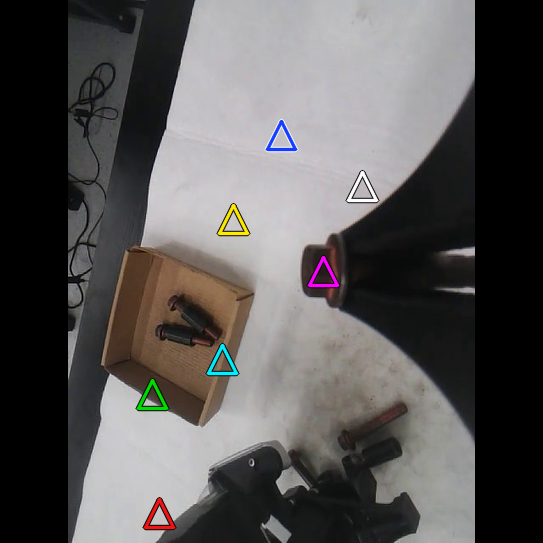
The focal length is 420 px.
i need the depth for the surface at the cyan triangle 43.6 centimetres
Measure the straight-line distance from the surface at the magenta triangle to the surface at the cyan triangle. 34.1 centimetres
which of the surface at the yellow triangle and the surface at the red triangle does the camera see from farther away The surface at the red triangle
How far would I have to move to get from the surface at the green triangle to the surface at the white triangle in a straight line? 32.8 centimetres
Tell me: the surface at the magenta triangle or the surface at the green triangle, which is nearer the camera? The surface at the magenta triangle
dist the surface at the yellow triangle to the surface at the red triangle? 39.3 centimetres
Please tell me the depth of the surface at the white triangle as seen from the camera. 39.4 centimetres
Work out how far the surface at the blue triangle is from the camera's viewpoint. 42.6 centimetres
